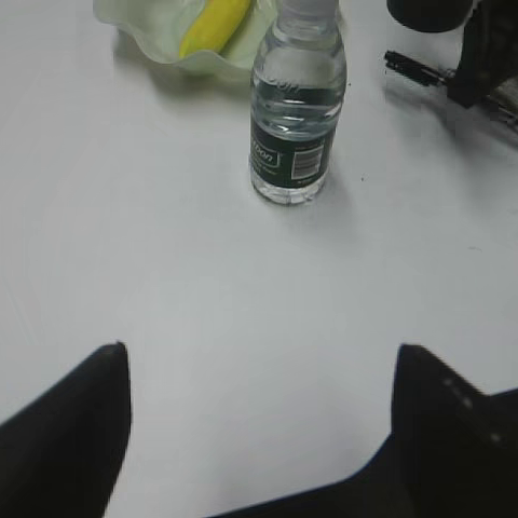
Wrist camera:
how much do we translate the arm in the plane normal to the approach direction to target the plate located at [146, 32]
Give it in inches. No need to be exact. Just the number. Positive means right and down. Answer: -4, -3
Still short of the plate located at [146, 32] after the jaws advance 40 inches straight ahead? True or false? Answer: false
